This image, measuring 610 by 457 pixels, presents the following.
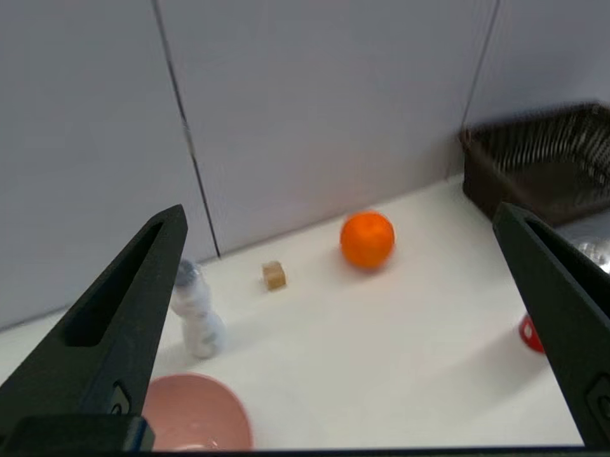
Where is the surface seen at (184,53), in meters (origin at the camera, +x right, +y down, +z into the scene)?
(-0.115, -0.168, 0.397)

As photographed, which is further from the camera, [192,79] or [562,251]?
[192,79]

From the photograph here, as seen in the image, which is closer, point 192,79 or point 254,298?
point 192,79

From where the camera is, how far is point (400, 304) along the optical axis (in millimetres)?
536

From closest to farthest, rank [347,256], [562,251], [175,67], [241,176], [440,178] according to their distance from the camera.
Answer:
[562,251], [175,67], [241,176], [347,256], [440,178]

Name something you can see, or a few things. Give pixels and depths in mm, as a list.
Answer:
- basket (570, 158): 723 mm

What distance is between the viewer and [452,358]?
0.48 metres

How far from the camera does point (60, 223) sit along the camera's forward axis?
0.46m

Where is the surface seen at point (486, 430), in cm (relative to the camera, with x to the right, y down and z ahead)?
(19.1, 21.3, 42.1)

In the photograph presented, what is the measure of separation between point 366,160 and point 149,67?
315 millimetres

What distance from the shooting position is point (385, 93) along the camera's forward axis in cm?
52.8

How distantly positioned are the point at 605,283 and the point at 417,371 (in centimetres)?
42.0

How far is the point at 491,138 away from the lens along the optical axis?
2.134 ft

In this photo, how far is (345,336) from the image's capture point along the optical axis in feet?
1.66

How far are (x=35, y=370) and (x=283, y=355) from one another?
1.451 ft

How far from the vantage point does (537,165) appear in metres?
0.71

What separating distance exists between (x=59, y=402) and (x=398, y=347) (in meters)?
0.47

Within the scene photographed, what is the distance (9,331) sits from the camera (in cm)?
52.5
